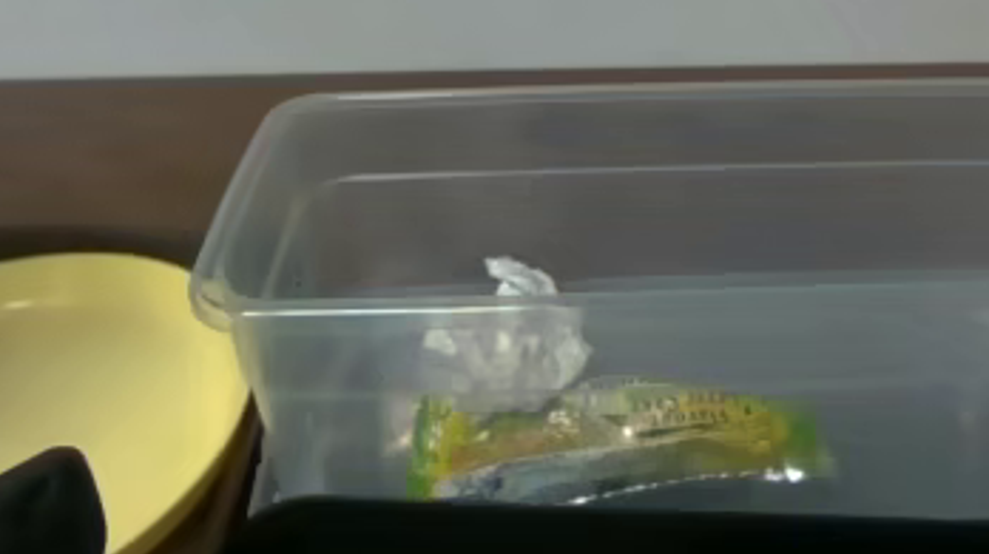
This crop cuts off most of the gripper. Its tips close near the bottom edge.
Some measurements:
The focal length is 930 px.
The left/right displacement of the yellow plate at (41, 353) relative to the tool tip is 7.9 inches to the left.
In the pointing direction, the distance still to close between the jaws and the yellow plate is 9.3 inches.
